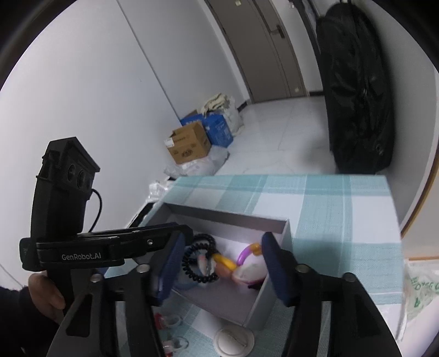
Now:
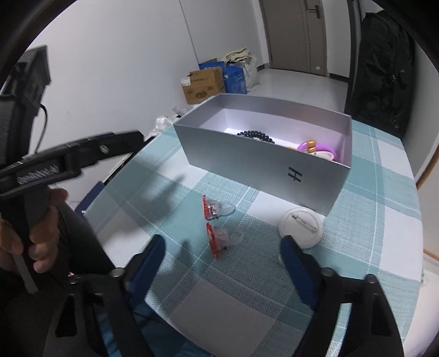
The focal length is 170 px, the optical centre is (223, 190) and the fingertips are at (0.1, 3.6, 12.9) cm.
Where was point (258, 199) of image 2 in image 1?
[200, 314]
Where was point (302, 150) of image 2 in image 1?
[244, 257]
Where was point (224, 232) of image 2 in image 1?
[171, 342]
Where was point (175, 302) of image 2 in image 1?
out of view
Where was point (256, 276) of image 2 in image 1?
out of view
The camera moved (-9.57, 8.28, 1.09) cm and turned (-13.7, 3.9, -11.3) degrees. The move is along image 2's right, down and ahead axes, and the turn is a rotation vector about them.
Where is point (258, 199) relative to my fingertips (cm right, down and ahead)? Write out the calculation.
Match in image 1: (200, 314)
Lens distortion: too large to triangulate
Estimated depth ≈ 16.8 cm
Right of the camera = (x − centre x) × depth ÷ focal length = (258 − 223) × 16.8 ÷ 170 = 3.5 cm
Down from the camera = (y − centre y) × depth ÷ focal length = (199 − 190) × 16.8 ÷ 170 = 0.9 cm
From the fingertips = (right, down, depth) − fingertips = (3.5, 0.9, 16.8) − (0.1, 3.6, 12.9) = (3.4, -2.7, 3.9) cm
Between the fingers? no
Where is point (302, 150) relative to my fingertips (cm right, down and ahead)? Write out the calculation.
Match in image 1: (244, 257)
Lens distortion: too large to triangulate
Estimated depth ≈ 18.9 cm
Right of the camera ≈ 9.8 cm
Down from the camera ≈ -4.9 cm
From the fingertips = (right, down, depth) − fingertips = (9.8, -4.9, 18.9) − (0.1, 3.6, 12.9) = (9.7, -8.5, 6.0) cm
Between the fingers? no
